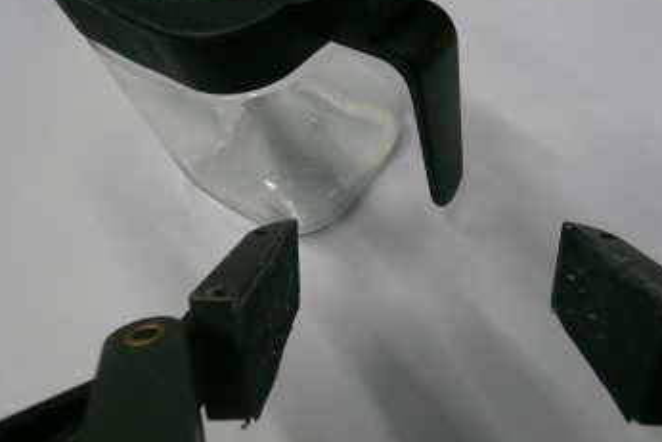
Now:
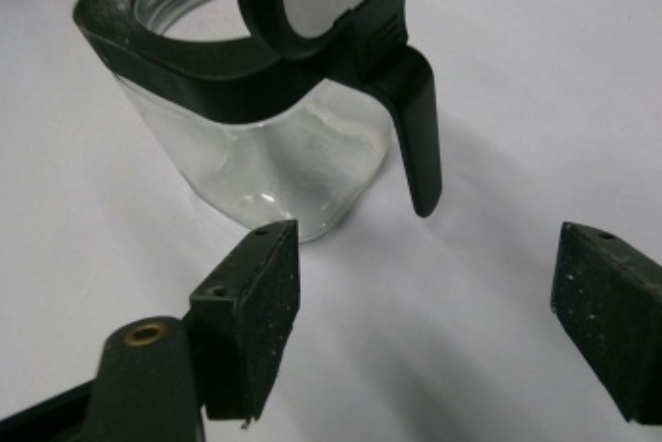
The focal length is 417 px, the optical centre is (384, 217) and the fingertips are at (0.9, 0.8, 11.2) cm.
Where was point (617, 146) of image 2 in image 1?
[656, 127]
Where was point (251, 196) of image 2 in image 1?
[250, 181]
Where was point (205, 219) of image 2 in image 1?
[200, 207]
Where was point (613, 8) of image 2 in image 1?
out of view
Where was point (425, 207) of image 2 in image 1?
[443, 195]
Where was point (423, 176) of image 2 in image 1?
[442, 158]
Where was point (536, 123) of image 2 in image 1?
[566, 103]
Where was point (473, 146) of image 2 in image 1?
[496, 129]
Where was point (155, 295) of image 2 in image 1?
[147, 291]
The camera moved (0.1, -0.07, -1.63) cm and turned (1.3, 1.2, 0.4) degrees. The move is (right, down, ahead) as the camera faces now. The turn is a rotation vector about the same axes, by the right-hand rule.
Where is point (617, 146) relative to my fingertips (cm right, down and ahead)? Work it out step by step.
Same point in image 1: (656, 127)
Lens distortion: small
With the camera's turn undone = (656, 127) rotated by (-1.3, -1.2, -0.4) degrees = (642, 136)
Parallax in x = 642 − 617 = 25 px
Pixels from centre = 642 − 384 = 258 px
Depth = (focal length × move right − pixels from centre × move ahead) / parallax = (417 × 0.1 − 258 × (-1.63)) / 25 = (41.7 − (-420.54)) / 25 = 462.24 / 25 = 18.5 cm
Right of the camera = (x − centre x) × depth / focal length = (617 − 384) × 18.5 / 417 = 10.3 cm
Down from the camera = (y − centre y) × depth / focal length = (146 − 217) × 18.5 / 417 = -3.1 cm
Offset = (right, down, depth) − fingertips = (10.3, -3.1, 18.5) − (0.9, 0.8, 11.2) = (9.4, -3.9, 7.3) cm
Would the fingertips close on that exact spot? no
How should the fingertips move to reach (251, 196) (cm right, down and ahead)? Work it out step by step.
Same point in image 1: (250, 181)
Lens distortion: small
With the camera's turn undone = (250, 181) rotated by (-1.3, -1.2, -0.4) degrees = (240, 191)
Parallax in x = 240 − 251 = -11 px
Pixels from centre = 240 − 384 = -144 px
Depth = (focal length × move right − pixels from centre × move ahead) / parallax = (417 × 0.1 − (-144) × (-1.63)) / (-11) = (41.7 − 234.72) / (-11) = -193.02 / (-11) = 17.5 cm
Right of the camera = (x − centre x) × depth / focal length = (251 − 384) × 17.5 / 417 = -5.6 cm
Down from the camera = (y − centre y) × depth / focal length = (196 − 217) × 17.5 / 417 = -0.9 cm
Offset = (right, down, depth) − fingertips = (-5.6, -0.9, 17.5) − (0.9, 0.8, 11.2) = (-6.5, -1.7, 6.3) cm
Would the fingertips close on that exact spot? no
